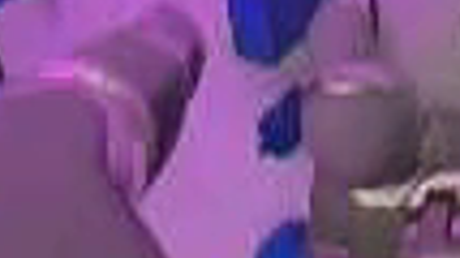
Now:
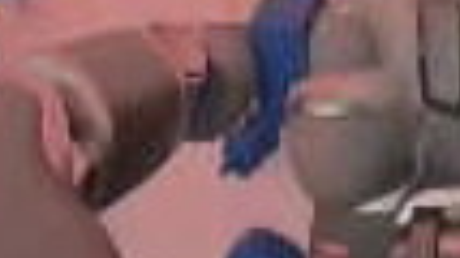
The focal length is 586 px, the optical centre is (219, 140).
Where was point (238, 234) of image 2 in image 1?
[270, 228]
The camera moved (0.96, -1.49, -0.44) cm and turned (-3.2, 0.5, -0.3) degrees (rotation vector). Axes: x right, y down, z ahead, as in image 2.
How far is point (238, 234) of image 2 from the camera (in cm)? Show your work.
Same point in image 1: (270, 228)
Lens distortion: too large to triangulate
Depth by eye ≈ 23.1 cm
